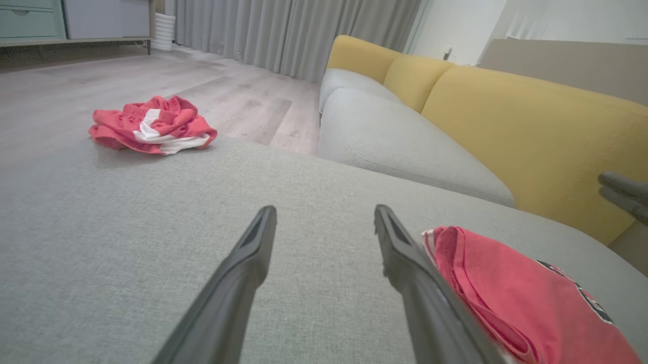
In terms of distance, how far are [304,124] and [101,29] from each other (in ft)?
5.536

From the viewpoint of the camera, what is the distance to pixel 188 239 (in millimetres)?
225

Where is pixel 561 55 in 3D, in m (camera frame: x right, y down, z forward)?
(1.082, -0.625, 1.062)

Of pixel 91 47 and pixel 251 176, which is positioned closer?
pixel 251 176

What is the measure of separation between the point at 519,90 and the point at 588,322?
96.9 cm

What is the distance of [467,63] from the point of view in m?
1.787

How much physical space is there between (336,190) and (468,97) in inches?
44.66

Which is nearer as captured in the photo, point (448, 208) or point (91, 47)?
point (448, 208)

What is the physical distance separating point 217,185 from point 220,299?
0.263 meters

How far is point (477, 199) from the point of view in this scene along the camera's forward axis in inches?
19.66

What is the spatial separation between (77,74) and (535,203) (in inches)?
96.81

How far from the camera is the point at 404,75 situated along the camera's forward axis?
6.774 ft

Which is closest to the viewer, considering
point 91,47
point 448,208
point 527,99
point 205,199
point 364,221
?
point 205,199

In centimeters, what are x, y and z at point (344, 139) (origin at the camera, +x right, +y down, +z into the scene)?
(6.3, -16.3, 75.4)

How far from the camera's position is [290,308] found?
0.198m

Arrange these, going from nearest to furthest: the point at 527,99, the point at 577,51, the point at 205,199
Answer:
the point at 205,199
the point at 527,99
the point at 577,51

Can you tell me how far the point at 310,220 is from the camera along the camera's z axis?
288mm

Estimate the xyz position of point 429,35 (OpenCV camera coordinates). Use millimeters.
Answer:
(1122, -1681, 2587)

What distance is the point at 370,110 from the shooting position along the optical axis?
3.344 feet

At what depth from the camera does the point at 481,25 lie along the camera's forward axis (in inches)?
67.39

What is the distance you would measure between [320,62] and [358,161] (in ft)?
10.689

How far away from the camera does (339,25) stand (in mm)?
3193

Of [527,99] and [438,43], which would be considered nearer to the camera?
[527,99]
